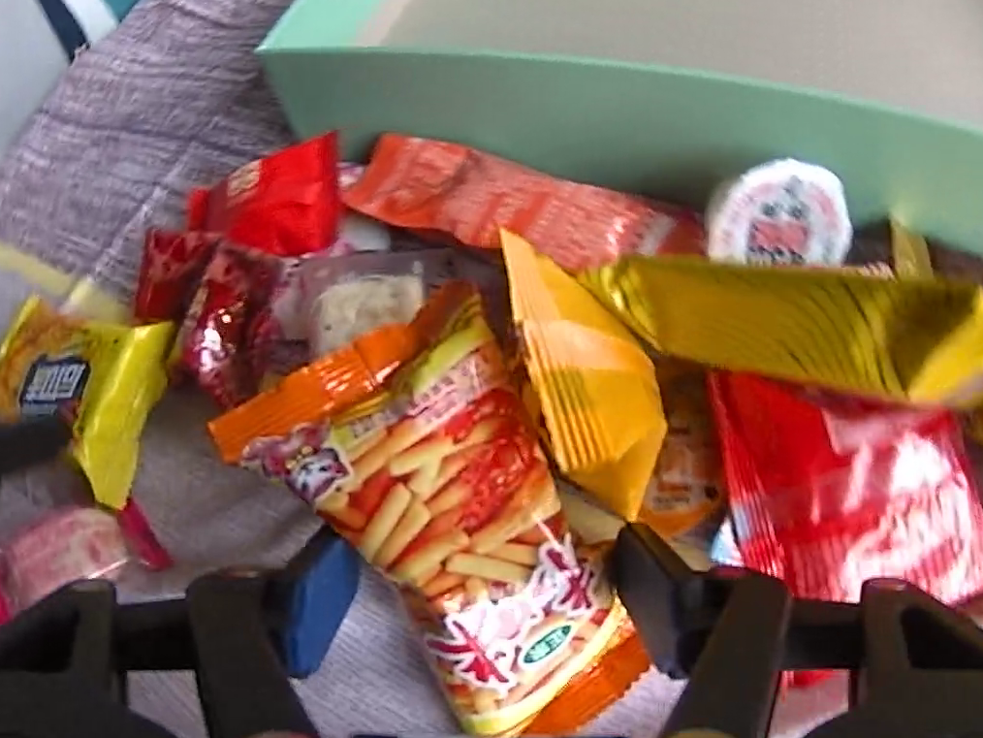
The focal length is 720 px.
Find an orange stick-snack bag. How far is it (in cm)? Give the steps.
Position in the image: (430, 475)
Opposite edges: (363, 399), (542, 708)
Apparent size = √((542 - 363)² + (708 - 399)²) = 357 px
Real size ≈ 6.9 cm
Distance from the camera = focal length · real size / apparent size = 720 · 6.9 / 357 = 13.9 cm
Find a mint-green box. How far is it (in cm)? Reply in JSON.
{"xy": [646, 7], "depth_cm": 28.9}
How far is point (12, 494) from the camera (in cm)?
22.6
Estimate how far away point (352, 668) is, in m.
0.178
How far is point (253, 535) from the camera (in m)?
0.203
